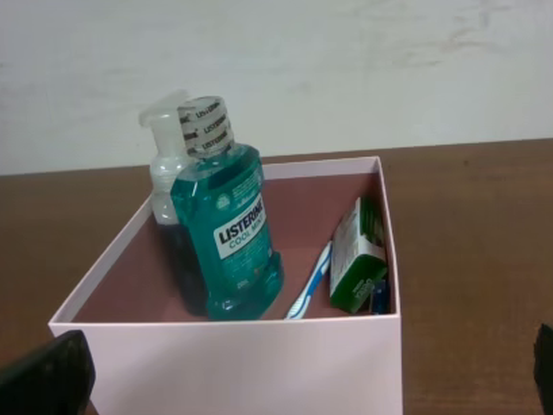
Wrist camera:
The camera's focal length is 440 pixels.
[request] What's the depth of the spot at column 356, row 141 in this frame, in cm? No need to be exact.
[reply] 62 centimeters
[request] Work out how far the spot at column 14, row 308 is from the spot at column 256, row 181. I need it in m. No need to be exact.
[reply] 0.28 meters
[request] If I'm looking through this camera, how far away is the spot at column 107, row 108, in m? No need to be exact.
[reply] 0.66 meters
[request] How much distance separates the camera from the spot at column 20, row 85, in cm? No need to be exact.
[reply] 67 centimeters
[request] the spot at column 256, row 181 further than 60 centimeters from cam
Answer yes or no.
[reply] No
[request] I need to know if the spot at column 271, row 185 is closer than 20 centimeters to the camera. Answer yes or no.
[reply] No
